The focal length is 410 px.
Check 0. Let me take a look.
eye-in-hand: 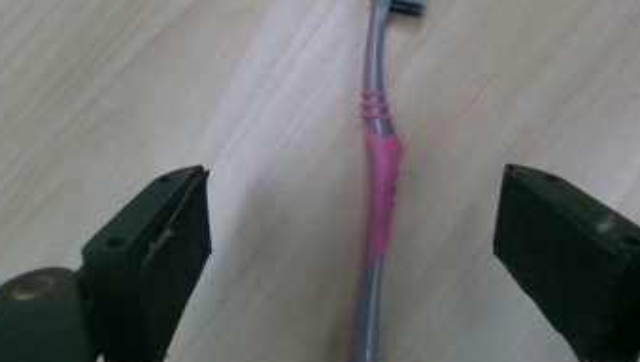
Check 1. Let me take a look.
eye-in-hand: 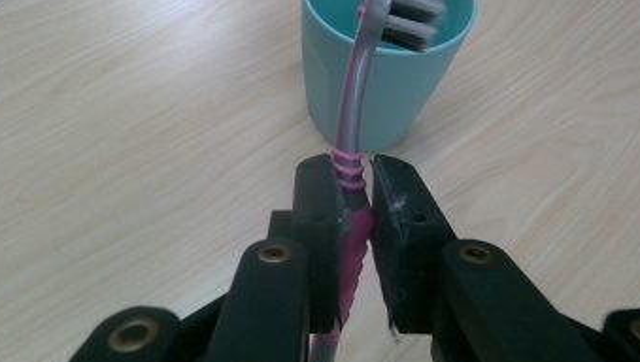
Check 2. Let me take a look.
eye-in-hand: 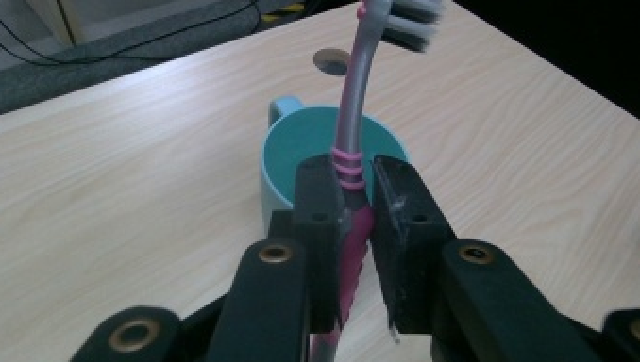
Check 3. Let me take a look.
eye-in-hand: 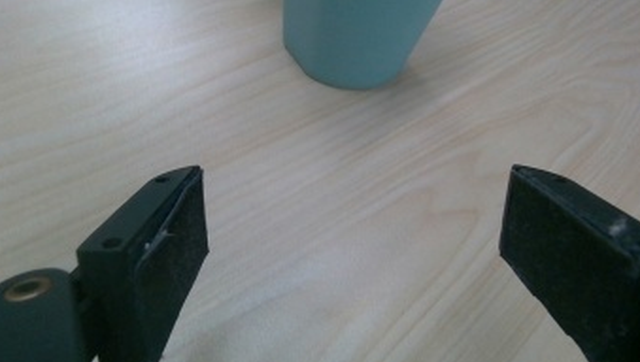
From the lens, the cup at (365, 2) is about 17.3cm away.
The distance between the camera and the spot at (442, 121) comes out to 22.2cm.
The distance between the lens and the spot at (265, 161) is 18.5cm.
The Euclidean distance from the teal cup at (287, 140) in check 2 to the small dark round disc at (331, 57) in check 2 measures 23.8cm.
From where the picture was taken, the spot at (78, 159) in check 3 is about 16.6cm away.
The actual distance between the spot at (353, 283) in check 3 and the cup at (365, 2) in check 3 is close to 11.8cm.
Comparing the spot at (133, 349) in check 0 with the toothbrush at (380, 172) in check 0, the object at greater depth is the toothbrush at (380, 172) in check 0.
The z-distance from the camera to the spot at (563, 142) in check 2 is 42.6cm.
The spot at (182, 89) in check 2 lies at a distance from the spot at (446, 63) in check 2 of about 30.1cm.
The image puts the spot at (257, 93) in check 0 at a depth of 13.5cm.
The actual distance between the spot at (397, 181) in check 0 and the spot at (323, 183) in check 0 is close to 2.4cm.
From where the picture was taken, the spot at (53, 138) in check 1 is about 25.8cm away.
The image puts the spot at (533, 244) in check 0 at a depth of 8.6cm.
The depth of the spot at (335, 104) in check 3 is 21.3cm.
